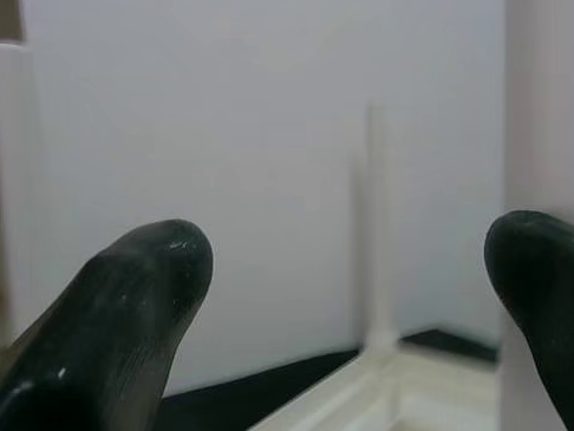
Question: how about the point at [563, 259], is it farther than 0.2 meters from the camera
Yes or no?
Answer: No.

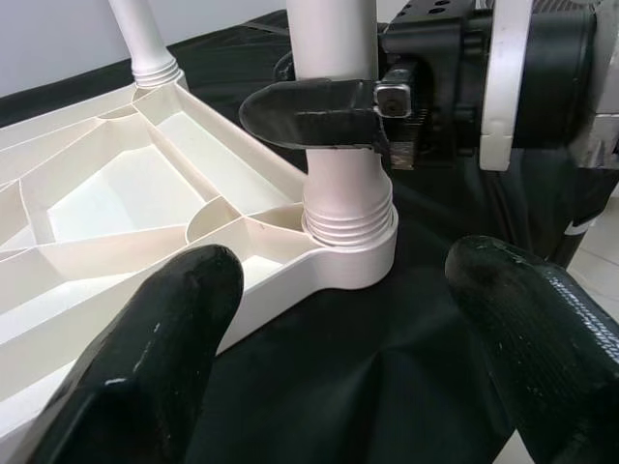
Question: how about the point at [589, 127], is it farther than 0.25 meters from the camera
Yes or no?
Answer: No.

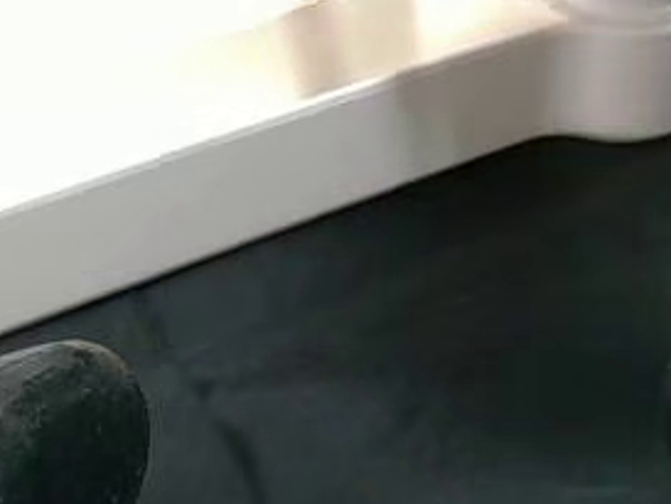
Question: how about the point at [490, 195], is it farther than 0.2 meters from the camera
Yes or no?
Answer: Yes.

